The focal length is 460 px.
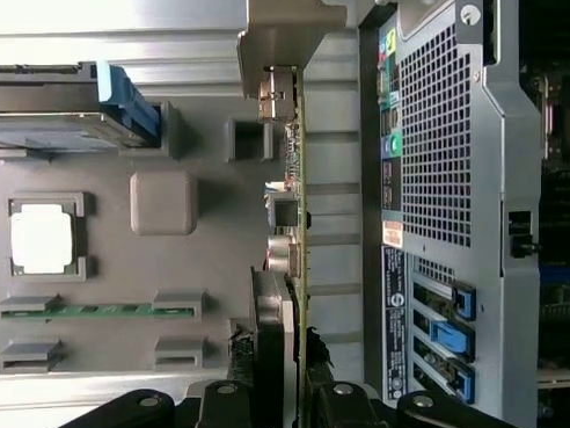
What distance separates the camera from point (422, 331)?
33.0 centimetres

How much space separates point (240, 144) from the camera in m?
0.336

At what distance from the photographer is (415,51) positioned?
0.280m

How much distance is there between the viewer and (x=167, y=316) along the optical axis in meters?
0.319

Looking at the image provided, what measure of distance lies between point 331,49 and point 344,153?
0.081 meters

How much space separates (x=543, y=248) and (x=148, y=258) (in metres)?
0.304

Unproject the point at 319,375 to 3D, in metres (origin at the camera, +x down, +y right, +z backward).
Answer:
(0.046, 0.010, -0.129)

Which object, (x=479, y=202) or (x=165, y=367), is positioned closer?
(x=479, y=202)

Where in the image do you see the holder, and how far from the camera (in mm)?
(180, 299), 326 mm

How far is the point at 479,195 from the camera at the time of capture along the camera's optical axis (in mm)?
216

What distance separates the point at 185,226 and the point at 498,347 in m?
0.147

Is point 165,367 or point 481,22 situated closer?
point 481,22

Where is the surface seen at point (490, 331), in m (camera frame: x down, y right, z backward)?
(0.052, 0.092, -0.209)

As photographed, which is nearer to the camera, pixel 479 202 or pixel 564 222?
pixel 479 202

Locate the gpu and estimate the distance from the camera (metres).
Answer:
(293, 225), 0.142 metres

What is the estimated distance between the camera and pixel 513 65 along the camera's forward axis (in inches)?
8.29

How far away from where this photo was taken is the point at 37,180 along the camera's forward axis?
12.85 inches

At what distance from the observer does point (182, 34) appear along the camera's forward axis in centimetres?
34.2

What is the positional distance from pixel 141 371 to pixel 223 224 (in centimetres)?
13.2
